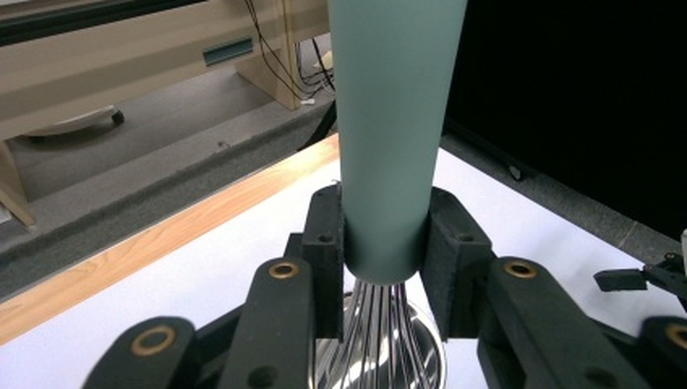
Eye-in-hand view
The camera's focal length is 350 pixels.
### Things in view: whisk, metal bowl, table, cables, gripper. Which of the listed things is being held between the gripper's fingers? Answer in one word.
Whisk

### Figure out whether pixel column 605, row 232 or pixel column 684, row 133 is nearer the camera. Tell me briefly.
Pretty sure it's pixel column 684, row 133.

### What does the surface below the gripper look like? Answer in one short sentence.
It is a white tabletop with a wood-coloured strip along one edge.

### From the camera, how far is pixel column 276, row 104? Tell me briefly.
It's 72.1 in away.

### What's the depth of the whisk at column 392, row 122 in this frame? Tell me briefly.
Maybe 2.7 in.

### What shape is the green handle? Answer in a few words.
A long, rounded cylinder

